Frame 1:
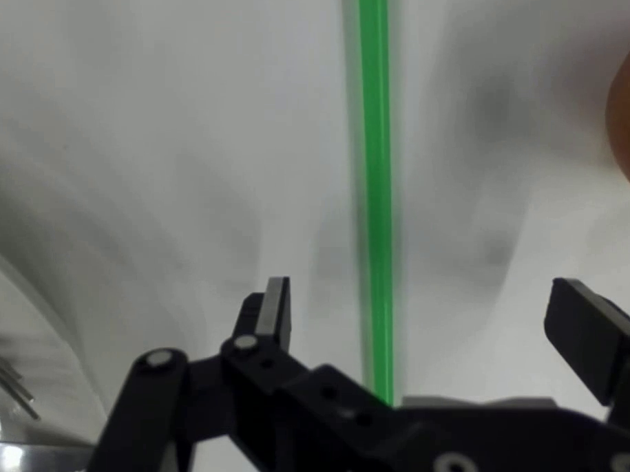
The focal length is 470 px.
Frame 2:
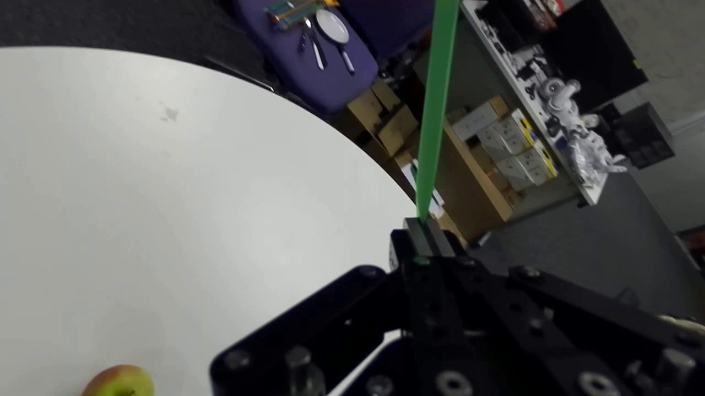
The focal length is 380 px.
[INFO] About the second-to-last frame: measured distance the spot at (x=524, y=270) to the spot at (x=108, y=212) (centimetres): 14.7
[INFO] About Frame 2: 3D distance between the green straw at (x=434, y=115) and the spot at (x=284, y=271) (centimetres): 51.7
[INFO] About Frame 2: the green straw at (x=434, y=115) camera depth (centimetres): 15.7
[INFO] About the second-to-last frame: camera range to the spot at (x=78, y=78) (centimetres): 14.2
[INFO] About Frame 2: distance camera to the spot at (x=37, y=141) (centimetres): 49.4
